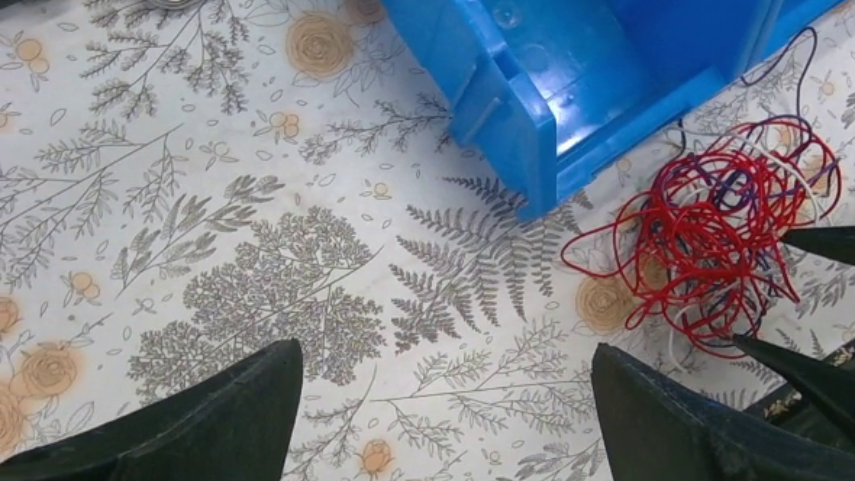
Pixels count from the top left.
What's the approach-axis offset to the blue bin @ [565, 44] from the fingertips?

approximately 27 cm

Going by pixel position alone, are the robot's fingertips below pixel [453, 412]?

no

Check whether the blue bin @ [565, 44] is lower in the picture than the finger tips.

no

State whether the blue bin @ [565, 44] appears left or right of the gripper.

right

